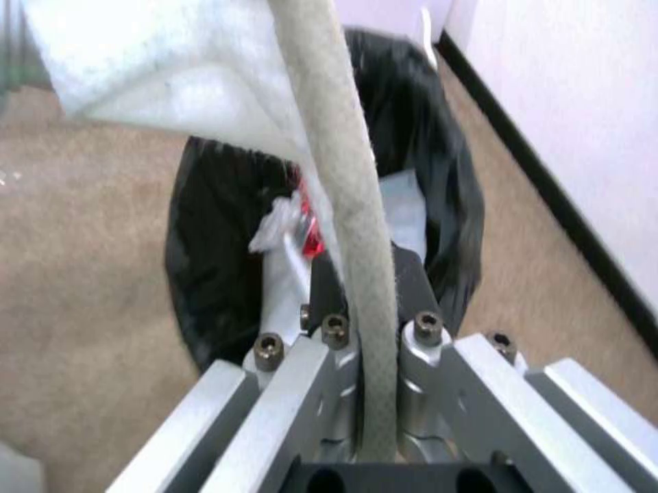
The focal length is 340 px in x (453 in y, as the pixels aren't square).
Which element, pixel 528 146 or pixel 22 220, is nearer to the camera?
pixel 22 220

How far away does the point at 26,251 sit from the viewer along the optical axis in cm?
57.8

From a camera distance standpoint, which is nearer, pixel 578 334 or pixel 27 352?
pixel 27 352

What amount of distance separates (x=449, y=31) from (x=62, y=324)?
115.3 cm

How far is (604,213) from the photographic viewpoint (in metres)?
0.764

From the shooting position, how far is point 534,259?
786 mm

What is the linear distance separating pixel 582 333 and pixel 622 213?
0.218m

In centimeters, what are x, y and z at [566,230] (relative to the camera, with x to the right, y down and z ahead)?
(59.3, -3.0, 84.1)

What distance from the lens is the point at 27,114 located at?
702 mm

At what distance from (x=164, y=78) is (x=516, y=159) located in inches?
40.09

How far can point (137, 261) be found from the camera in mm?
607

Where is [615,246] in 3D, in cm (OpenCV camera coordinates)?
(64.1, 0.2, 75.5)

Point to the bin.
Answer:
(439, 150)

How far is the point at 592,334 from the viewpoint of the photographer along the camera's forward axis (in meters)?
0.722

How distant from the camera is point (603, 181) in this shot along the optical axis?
0.751 metres

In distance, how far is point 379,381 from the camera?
97mm

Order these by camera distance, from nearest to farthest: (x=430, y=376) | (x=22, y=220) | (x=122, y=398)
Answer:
(x=430, y=376), (x=122, y=398), (x=22, y=220)

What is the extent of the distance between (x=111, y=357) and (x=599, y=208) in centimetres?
101.8
